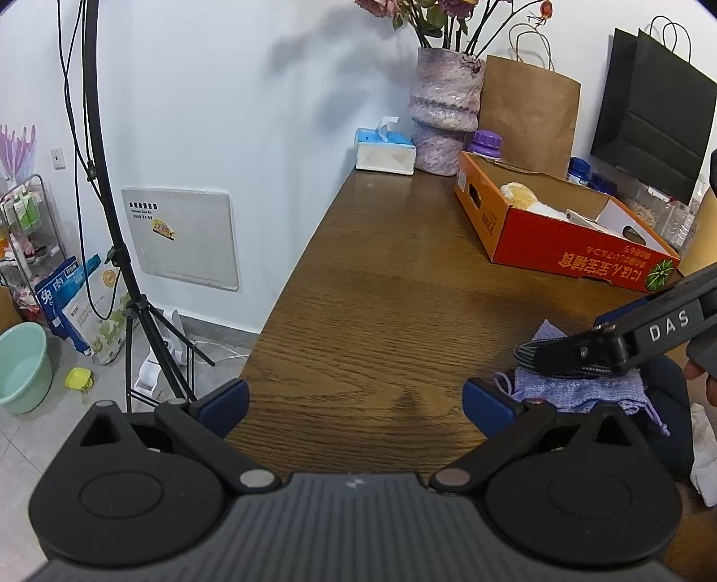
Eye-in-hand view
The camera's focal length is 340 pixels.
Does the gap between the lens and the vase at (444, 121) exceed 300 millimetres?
Yes.

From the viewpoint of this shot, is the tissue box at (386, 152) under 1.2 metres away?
Yes.

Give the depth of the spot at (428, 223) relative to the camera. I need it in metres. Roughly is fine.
0.41 metres.

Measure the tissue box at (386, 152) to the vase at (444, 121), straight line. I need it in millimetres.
117 millimetres.

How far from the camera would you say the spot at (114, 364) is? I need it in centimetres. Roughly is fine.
101 centimetres.

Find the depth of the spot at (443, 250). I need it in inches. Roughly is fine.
14 inches.

